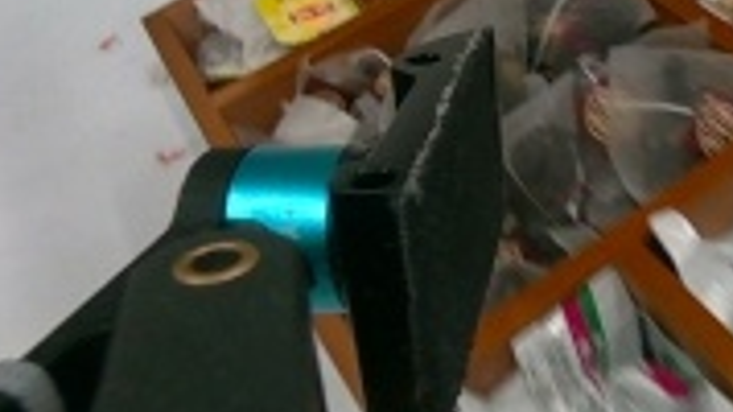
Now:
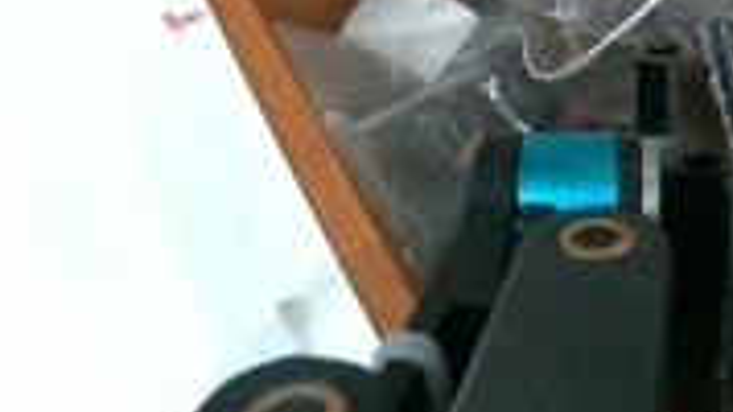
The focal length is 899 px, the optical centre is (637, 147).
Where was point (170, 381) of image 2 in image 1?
hidden
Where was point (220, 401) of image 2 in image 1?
on the gripper
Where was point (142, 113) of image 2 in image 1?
[138, 216]
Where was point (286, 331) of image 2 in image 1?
hidden
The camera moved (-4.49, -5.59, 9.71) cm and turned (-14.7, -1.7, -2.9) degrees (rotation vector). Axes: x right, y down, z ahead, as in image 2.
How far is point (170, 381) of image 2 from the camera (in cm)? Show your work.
In image 1: hidden, so can't triangulate
Depth by eye ≈ 17.8 cm
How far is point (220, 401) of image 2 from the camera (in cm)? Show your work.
In image 1: it moves with the camera, so can't triangulate
Depth by eye ≈ 6.2 cm
